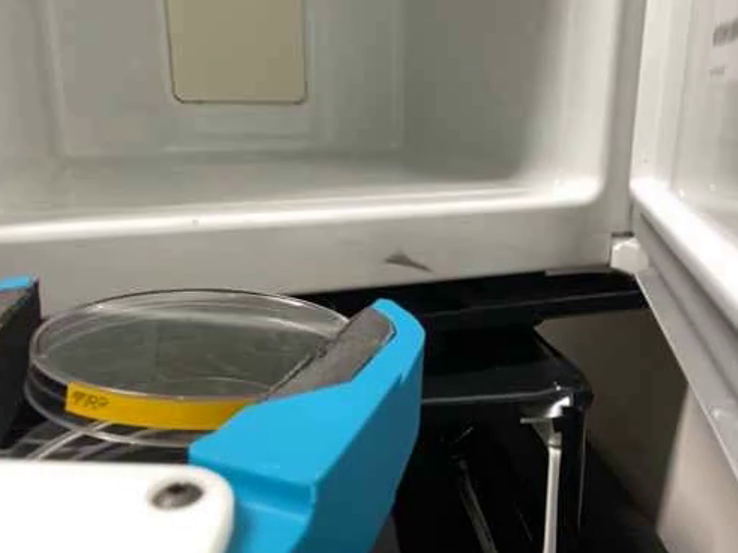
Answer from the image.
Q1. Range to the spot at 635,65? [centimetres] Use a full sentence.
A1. Looking through the camera, the spot at 635,65 is about 28.6 centimetres away.

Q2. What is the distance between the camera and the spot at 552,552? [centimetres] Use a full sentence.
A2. Measured from the camera, the spot at 552,552 is 29.5 centimetres away.

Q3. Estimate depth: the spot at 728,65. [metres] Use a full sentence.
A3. The camera is separated from the spot at 728,65 by 0.162 metres.

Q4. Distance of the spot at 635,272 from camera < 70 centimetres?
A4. Yes

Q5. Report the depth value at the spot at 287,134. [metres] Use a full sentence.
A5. The spot at 287,134 appears at a camera distance of 0.531 metres.

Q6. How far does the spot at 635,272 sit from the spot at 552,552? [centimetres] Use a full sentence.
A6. Measured in 3D, the distance from the spot at 552,552 to the spot at 635,272 is 12.7 centimetres.

